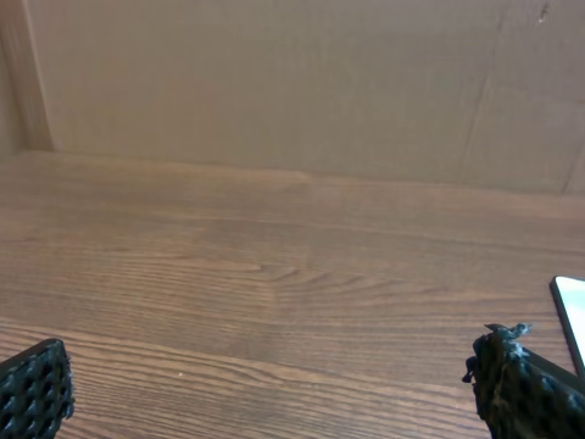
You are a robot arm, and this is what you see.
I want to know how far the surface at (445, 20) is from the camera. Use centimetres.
Somewhere near 51.4 centimetres.
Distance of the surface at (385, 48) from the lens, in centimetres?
It's roughly 53.6 centimetres from the lens.
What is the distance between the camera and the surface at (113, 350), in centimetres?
Its depth is about 30.1 centimetres.
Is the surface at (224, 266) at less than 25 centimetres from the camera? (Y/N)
N
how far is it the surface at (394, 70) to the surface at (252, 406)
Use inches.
~18.2 inches
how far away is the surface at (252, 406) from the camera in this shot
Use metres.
Roughly 0.267 metres from the viewpoint.
